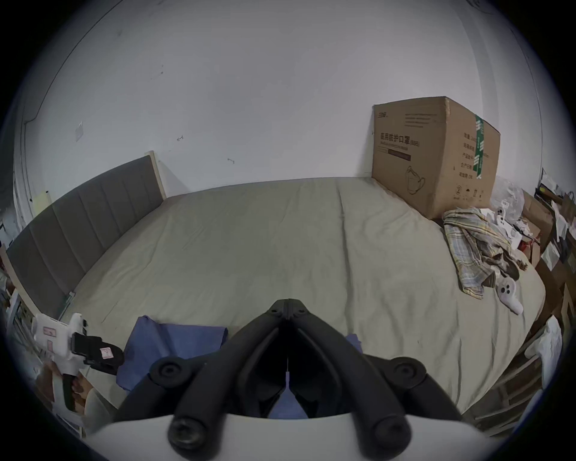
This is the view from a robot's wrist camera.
For the point at [292, 101] and the point at [432, 202], how much farther from the camera is the first? Roughly is fine.
30 cm more distance.
What distance is the point at [149, 232] from the camera at? Roughly is fine.
Somewhere near 61 cm.
How far does the point at [149, 232] sit from the point at [230, 194]? Roughly is fine.
About 47 cm.
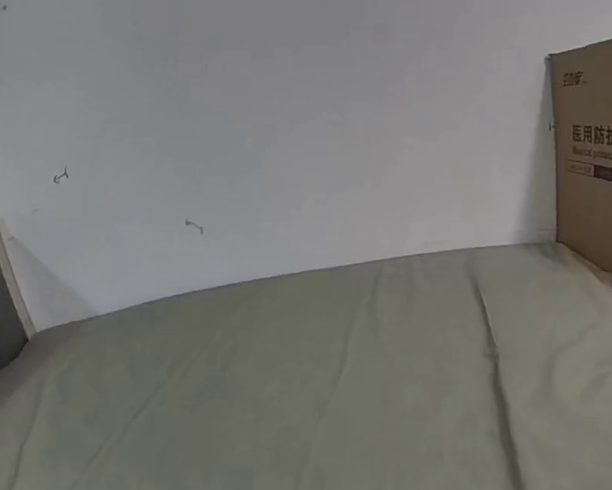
For the point at [560, 235] and the point at [60, 388], how much farther from the camera is the first? Roughly is fine.
32 cm more distance.
What distance is the point at [13, 395] from the camera at? Roughly is fine.
Somewhere near 73 cm.
How far does the point at [264, 35] sit from the point at [359, 366]? Roughly is fine.
About 80 cm.
